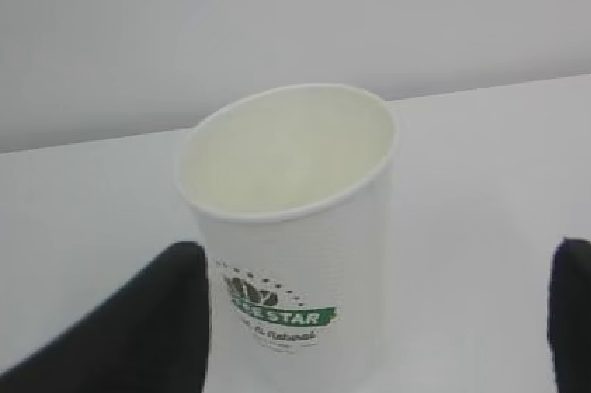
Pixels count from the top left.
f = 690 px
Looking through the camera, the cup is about 23.3 centimeters away.
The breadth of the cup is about 7.0 centimeters.
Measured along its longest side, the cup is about 13.4 centimeters.
